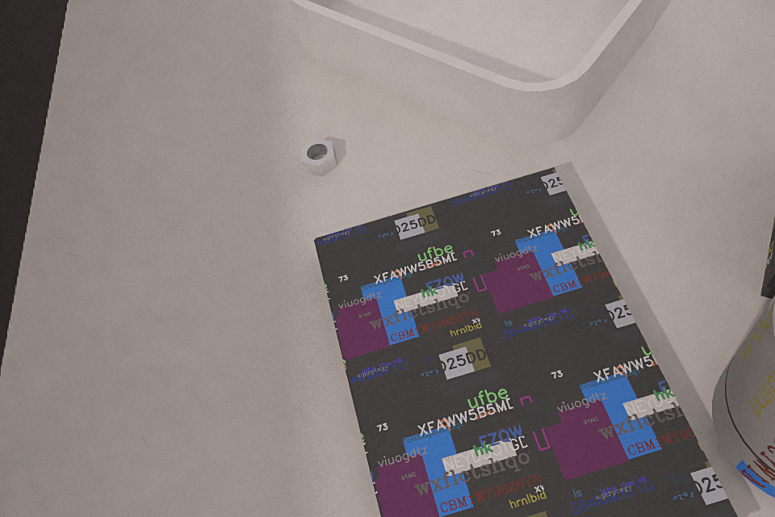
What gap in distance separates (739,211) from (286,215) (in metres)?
0.243

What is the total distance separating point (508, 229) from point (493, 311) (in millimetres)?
47

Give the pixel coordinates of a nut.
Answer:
(317,150)

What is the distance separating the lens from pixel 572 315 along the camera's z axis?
315mm

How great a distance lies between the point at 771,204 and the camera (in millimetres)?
355

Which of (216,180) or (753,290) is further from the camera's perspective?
(216,180)

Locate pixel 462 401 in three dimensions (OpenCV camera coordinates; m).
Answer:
(0.033, 0.062, 0.301)

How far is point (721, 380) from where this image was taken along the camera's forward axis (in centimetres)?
29.2

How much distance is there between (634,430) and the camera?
0.284 metres

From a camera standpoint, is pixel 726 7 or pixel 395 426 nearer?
pixel 395 426

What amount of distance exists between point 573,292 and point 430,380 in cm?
7.9

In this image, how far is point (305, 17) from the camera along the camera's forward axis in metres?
0.433

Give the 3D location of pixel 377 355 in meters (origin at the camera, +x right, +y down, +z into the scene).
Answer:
(-0.005, 0.045, 0.319)

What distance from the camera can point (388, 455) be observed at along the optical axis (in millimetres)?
293

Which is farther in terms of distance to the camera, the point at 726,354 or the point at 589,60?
the point at 589,60

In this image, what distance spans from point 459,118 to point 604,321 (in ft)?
0.528

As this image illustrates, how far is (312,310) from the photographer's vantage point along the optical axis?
36.0 centimetres

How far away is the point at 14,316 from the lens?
0.386 metres
